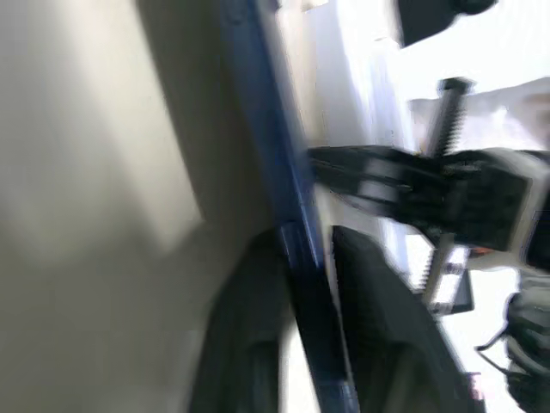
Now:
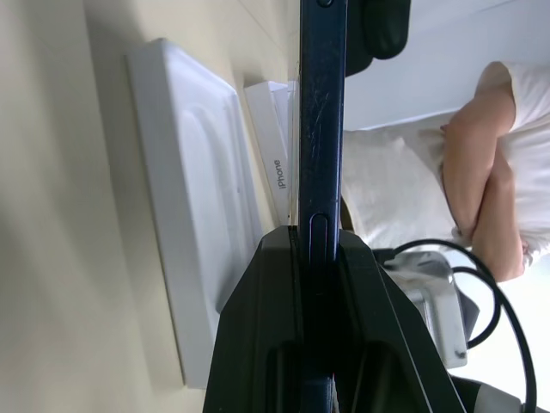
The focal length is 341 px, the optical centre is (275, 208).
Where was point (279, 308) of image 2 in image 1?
on the gripper
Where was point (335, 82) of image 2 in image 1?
moved
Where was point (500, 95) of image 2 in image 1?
out of view
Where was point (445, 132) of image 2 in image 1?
out of view
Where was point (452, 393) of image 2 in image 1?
on the gripper
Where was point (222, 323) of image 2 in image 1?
on the gripper
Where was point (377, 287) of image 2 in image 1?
on the gripper
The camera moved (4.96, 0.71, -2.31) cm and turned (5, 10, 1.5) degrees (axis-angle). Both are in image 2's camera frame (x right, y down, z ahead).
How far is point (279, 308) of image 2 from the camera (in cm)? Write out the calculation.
Same point in image 1: it moves with the camera, so can't triangulate
Depth: about 6.1 cm
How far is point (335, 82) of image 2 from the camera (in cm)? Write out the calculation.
Same point in image 1: it moved, so can't triangulate
Depth: about 7.0 cm
